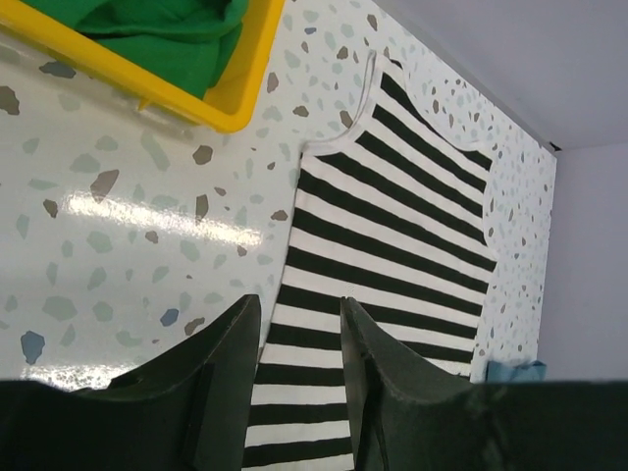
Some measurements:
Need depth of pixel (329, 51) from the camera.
402 mm
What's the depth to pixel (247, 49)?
287 mm
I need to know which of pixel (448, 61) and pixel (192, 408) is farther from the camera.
Pixel (448, 61)
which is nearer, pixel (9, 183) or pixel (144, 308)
Pixel (9, 183)
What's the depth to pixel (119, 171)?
278 mm
